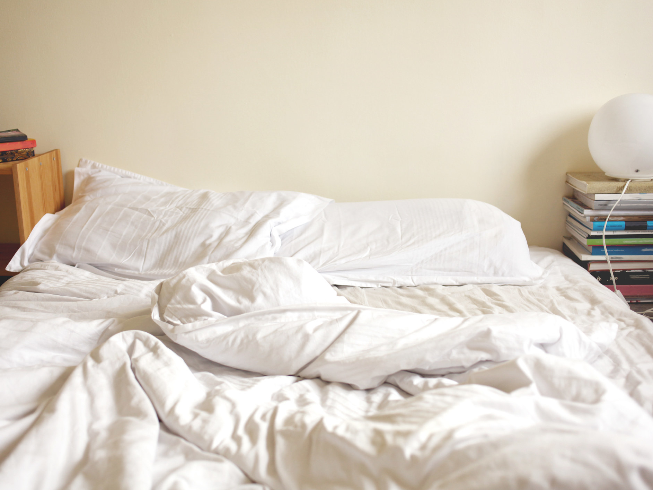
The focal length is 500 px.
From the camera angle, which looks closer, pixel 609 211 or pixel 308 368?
pixel 308 368

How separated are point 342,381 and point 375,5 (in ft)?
4.59

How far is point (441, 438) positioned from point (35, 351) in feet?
2.57

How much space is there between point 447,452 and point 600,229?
4.63 ft

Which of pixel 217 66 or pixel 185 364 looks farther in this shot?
pixel 217 66

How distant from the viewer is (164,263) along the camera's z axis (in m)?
1.49

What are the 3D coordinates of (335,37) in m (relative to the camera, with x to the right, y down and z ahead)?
(0.03, -0.74, 1.77)

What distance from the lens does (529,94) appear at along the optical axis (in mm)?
1812

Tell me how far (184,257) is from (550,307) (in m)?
1.02

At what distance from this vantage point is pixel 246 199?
1.62 metres

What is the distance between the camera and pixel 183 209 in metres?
1.61

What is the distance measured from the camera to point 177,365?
818mm

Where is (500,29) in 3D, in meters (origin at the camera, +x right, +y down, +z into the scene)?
(0.61, -0.76, 1.76)

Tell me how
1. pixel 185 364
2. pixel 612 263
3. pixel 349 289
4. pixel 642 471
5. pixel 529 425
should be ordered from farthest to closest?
pixel 612 263
pixel 349 289
pixel 185 364
pixel 529 425
pixel 642 471

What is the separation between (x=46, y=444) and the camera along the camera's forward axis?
2.08 ft

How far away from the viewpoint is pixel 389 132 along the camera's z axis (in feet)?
6.08

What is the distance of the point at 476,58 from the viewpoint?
179cm

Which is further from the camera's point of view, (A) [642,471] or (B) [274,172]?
(B) [274,172]

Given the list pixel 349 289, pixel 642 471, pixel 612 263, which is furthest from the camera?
pixel 612 263

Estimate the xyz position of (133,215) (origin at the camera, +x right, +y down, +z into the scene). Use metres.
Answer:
(-0.62, -0.09, 1.59)

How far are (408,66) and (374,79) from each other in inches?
5.1

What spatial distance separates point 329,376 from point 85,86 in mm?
1537

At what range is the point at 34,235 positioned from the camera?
1.60 meters
